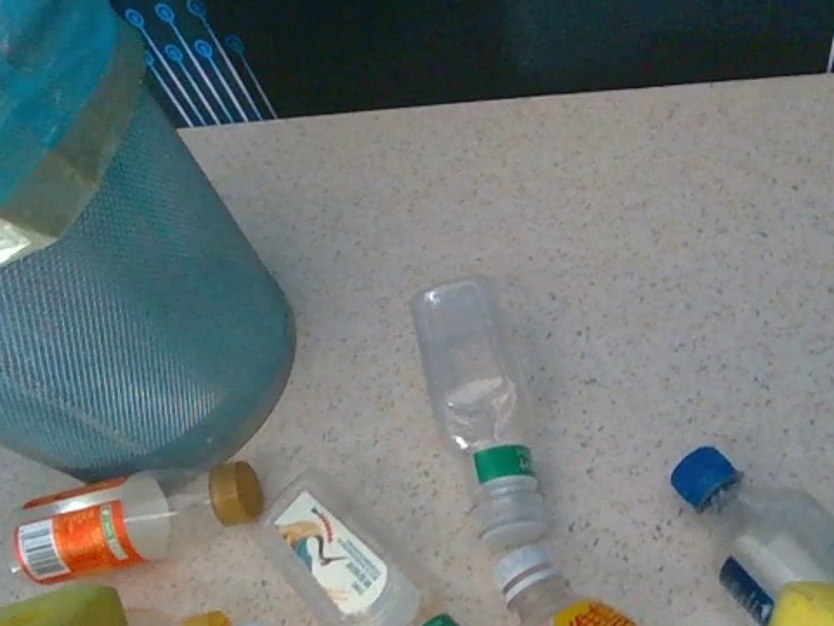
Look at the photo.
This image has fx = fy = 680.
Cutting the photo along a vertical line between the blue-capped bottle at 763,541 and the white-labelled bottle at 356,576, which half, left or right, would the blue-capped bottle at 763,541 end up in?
right
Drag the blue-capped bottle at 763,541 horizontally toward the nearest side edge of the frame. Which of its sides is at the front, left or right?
right
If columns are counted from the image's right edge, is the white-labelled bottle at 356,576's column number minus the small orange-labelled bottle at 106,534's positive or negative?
negative
